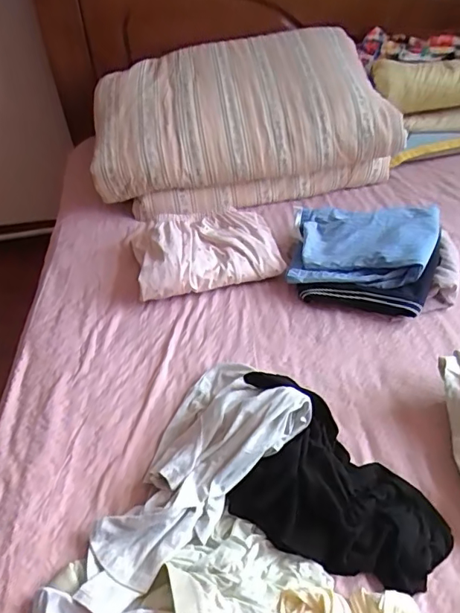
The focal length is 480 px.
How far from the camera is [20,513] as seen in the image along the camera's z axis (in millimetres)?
596

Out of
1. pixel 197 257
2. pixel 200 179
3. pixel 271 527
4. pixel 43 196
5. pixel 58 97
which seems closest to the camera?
pixel 271 527

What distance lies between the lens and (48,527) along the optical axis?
1.952 ft

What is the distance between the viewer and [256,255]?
35.90 inches

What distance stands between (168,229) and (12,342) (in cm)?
98.4

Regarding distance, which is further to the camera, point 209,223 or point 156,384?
point 209,223

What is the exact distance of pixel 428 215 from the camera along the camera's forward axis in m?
0.87

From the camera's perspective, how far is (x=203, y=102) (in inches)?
43.50

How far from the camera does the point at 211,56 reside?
4.194ft

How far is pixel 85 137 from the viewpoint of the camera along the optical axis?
1.50 m

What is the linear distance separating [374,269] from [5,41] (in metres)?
1.39

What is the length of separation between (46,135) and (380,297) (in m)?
1.24

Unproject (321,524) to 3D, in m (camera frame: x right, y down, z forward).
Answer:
(0.102, 0.243, 0.539)

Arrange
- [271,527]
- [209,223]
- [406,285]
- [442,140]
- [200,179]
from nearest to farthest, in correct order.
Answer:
[271,527], [406,285], [209,223], [200,179], [442,140]

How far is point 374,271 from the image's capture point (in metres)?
0.83

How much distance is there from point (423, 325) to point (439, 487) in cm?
28.7

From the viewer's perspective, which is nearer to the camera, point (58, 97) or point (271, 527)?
point (271, 527)

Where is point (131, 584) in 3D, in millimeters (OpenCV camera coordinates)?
(-109, 306, 533)

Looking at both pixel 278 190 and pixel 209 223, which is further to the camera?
pixel 278 190

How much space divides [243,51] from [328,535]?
122.8 centimetres

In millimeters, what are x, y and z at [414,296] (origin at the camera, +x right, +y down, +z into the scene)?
(305, -17, 797)

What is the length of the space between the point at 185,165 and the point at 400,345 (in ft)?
2.01

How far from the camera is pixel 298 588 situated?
50.2 centimetres
